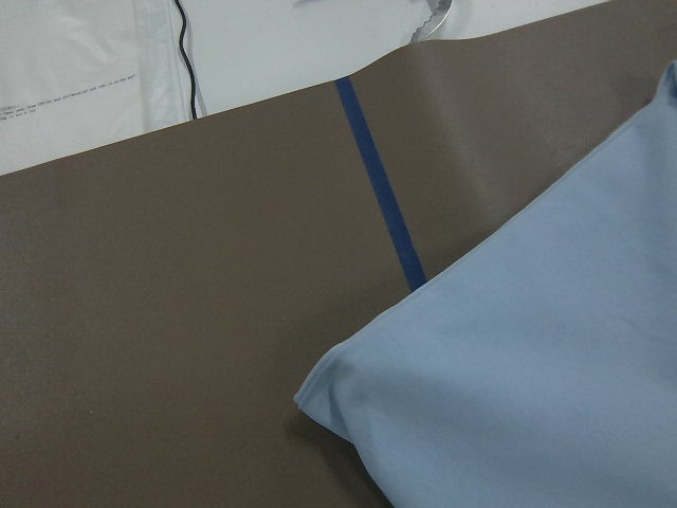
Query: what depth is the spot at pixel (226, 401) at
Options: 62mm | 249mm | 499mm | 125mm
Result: 249mm
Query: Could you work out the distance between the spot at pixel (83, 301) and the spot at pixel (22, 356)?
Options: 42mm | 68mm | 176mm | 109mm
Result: 42mm
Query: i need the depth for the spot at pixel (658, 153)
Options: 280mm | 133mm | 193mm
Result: 280mm
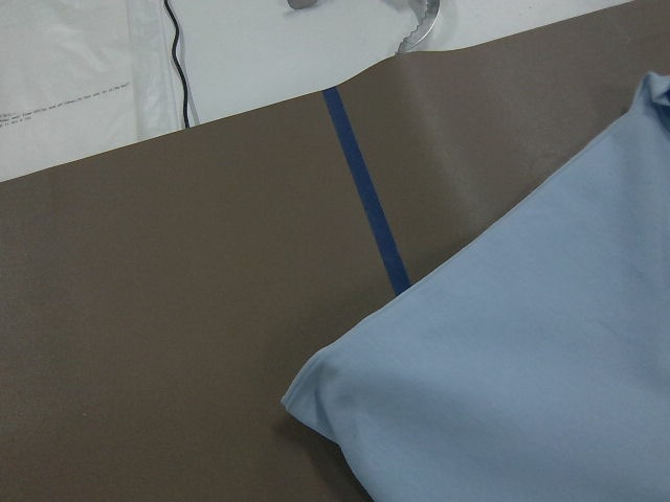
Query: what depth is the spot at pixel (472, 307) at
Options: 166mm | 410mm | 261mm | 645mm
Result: 261mm
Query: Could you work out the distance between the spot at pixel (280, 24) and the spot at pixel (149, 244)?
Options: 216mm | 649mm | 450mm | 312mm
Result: 312mm
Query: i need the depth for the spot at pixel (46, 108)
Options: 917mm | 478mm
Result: 478mm
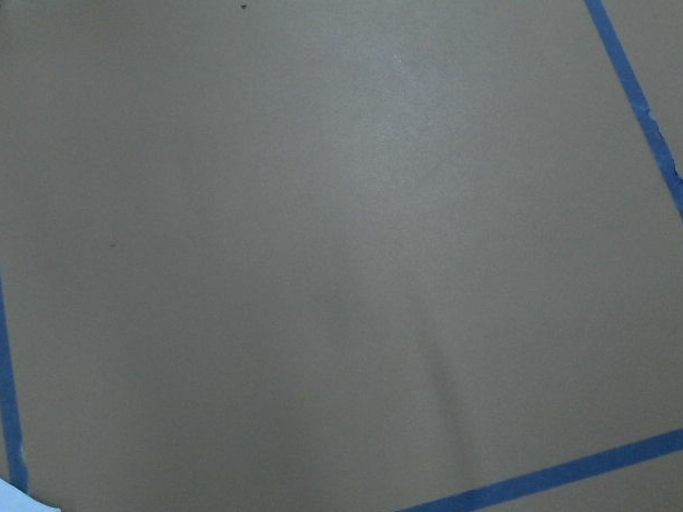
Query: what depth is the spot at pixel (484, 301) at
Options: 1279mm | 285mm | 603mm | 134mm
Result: 285mm
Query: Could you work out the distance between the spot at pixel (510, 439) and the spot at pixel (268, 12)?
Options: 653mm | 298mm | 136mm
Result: 298mm
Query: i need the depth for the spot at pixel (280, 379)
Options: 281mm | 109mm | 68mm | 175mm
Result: 281mm
